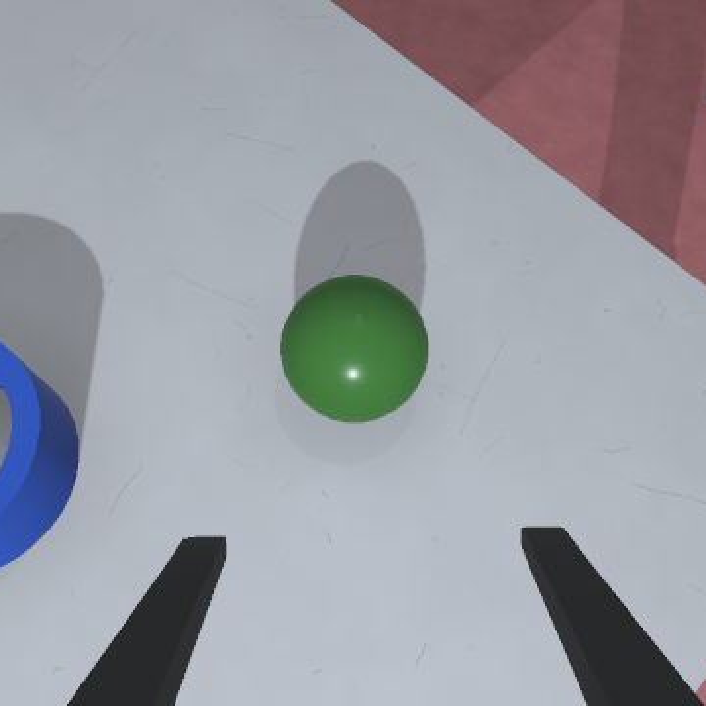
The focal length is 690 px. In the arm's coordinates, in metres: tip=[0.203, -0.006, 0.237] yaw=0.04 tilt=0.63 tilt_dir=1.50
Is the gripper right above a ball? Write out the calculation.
Ball: at (353, 348)
Going straight down, the gripper lands at: (340, 594)
Offset right in the picture ≈ 0.005 m
Offset up in the picture ≈ 0.089 m
Picture right, in the arm's axes = (cos(yaw), sin(yaw)) = (cos(0.04), sin(0.04)) = (0.999, 0.040)
Picture up, in the arm's axes = (-sin(yaw), cos(yaw)) = (-0.040, 0.999)
Move = offset right × picture right + offset up × picture up = 0.005 × (0.999, 0.040) + 0.089 × (-0.040, 0.999) = (0.001, 0.089) m
Target = tip + move = (0.203, -0.006) + (0.001, 0.089) = (0.204, 0.083) m
Distance to move = √(0.001² + 0.089²) = 0.089 m
Lined up (within 0.02 m)? 0.089 ≥ 0.02, so no
